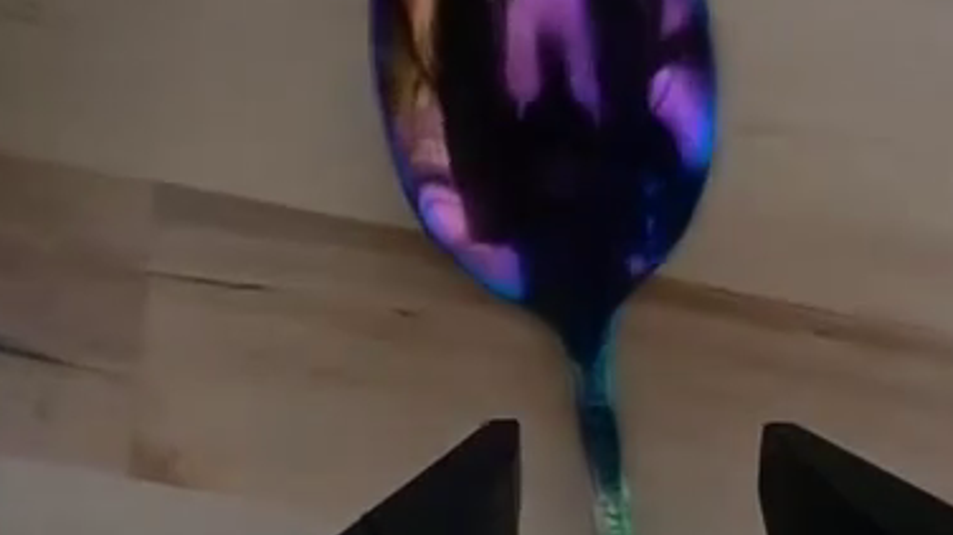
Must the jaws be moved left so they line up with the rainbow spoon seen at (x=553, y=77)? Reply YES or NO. YES
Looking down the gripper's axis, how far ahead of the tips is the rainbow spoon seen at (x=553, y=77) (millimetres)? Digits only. 15
